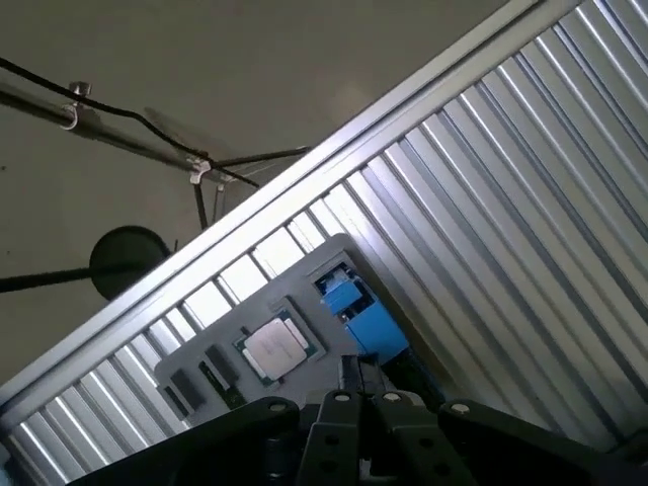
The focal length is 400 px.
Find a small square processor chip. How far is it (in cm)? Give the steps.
Location: (275, 348)
Endpoints: (252, 366), (299, 331)
Apparent size = sqrt((299 - 252)**2 + (366 - 331)**2) = 59 px
Actual size ~ 4.9 cm
Distance = focal length * actual size / apparent size = 400 * 4.9 / 59 = 33.2 cm
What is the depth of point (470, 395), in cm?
34.6
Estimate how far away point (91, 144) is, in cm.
116.1
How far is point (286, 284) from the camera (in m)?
0.340
